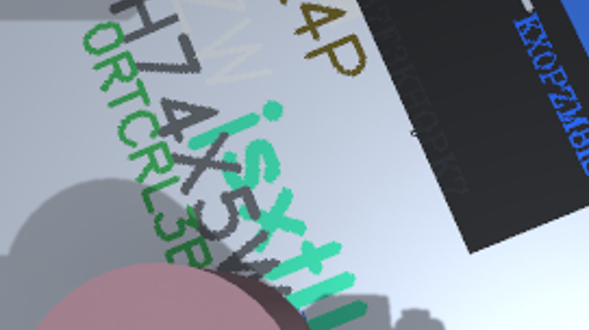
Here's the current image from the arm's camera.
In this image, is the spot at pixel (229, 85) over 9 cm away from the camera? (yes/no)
Yes.
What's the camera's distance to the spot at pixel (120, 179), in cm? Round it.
The depth is 20 cm.
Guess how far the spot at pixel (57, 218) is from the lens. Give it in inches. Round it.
About 8 in from the camera.
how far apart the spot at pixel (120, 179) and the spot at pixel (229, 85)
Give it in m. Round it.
The distance is about 0.03 m.
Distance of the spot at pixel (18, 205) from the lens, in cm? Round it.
Roughly 20 cm from the viewpoint.
